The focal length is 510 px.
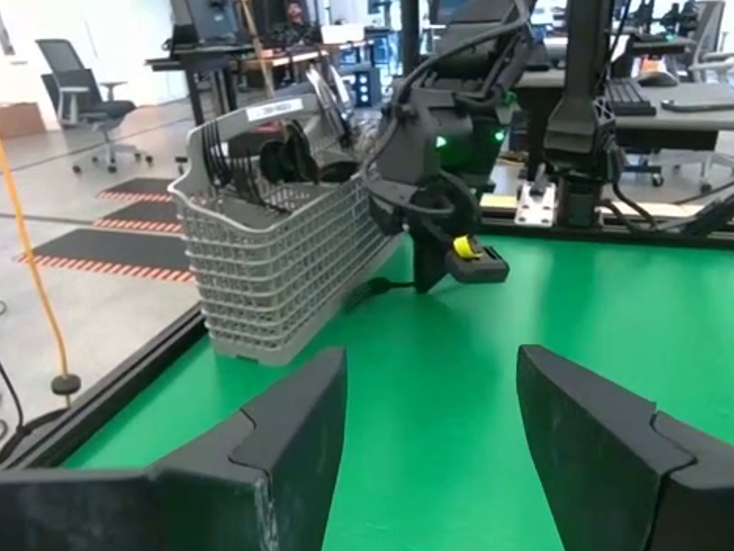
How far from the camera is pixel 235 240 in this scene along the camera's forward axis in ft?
1.369

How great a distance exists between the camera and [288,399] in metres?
0.077

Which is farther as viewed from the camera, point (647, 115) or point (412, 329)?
point (647, 115)

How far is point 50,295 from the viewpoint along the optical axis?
2.508 m

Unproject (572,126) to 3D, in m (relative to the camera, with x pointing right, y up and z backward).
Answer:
(0.249, 0.181, -0.602)

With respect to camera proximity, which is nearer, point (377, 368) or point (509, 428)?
point (509, 428)

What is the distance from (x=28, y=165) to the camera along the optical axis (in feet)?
16.043

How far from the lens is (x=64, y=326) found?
7.274 feet

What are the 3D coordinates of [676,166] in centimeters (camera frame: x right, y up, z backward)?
(213.6, 75.1, -336.9)

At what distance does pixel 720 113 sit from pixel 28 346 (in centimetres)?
245.1

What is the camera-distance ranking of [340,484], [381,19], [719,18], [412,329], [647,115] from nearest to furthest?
1. [340,484]
2. [412,329]
3. [647,115]
4. [719,18]
5. [381,19]

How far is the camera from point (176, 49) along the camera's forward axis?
12.134ft

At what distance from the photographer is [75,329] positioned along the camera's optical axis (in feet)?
7.162

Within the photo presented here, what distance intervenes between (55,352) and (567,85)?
2125mm

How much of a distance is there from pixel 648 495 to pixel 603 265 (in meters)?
0.587

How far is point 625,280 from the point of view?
552 mm

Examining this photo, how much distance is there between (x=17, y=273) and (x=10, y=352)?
88.0 centimetres

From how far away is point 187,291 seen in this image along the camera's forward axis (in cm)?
241.5

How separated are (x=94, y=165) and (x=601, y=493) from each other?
17.455 feet

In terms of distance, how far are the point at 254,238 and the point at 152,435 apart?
0.566ft

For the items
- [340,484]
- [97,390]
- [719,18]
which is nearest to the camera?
[340,484]

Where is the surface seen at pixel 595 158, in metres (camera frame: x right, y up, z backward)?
(0.284, 0.145, -0.615)

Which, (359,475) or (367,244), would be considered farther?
(367,244)
